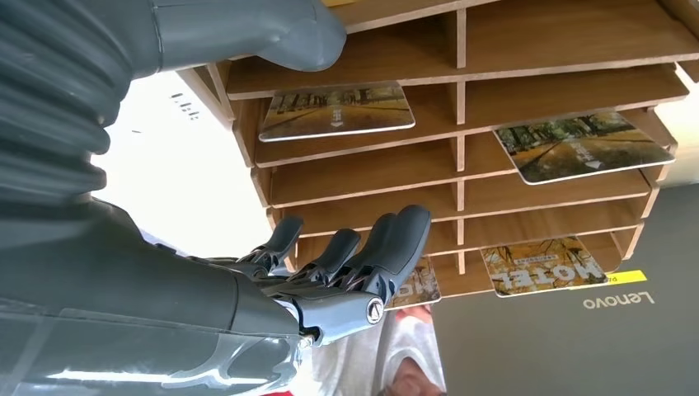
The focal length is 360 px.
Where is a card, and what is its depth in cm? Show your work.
Position in the image: (588, 144)
Edges: (511, 157), (647, 135)
Size in the image = √((647 − 511)² + (157 − 135)²) = 138 px
Actual size ≈ 5.3 cm
Depth = focal length × actual size ÷ size in the image = 360 × 5.3 ÷ 138 = 13.8 cm
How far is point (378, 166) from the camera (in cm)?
19.0
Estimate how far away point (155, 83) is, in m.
0.195
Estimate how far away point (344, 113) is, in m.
0.131
